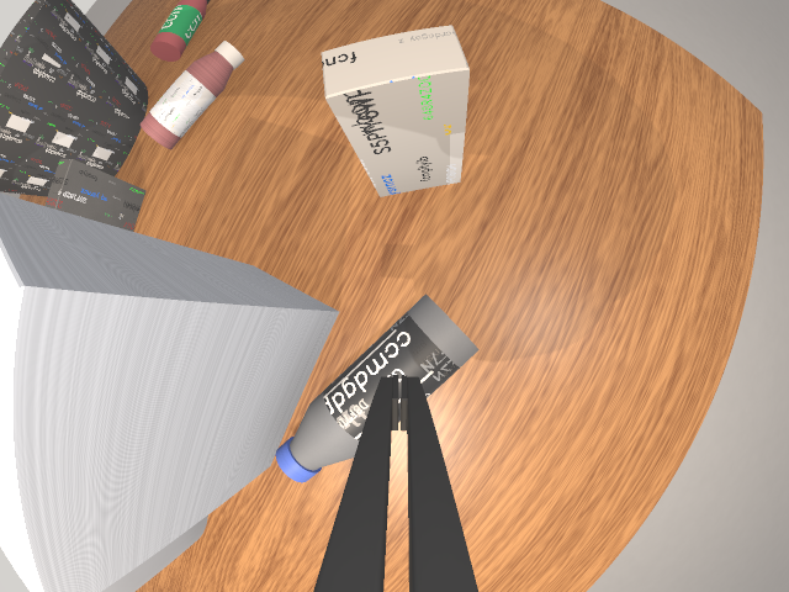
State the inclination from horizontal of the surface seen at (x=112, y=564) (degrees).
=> approximately 90 deg
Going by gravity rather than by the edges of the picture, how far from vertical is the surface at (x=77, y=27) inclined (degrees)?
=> approximately 7 deg
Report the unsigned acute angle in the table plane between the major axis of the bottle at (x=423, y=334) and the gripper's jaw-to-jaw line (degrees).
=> approximately 44 deg
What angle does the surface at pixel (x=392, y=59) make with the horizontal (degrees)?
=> approximately 0 deg
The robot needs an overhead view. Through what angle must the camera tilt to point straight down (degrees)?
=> approximately 9 deg
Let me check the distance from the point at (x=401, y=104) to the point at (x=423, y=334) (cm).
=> approximately 11 cm
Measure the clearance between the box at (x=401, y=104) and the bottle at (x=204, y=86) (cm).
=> approximately 17 cm
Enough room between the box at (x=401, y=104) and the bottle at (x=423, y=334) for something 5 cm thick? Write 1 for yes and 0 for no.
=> 1
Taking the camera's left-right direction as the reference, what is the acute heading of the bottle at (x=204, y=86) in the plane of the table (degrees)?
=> approximately 46 deg
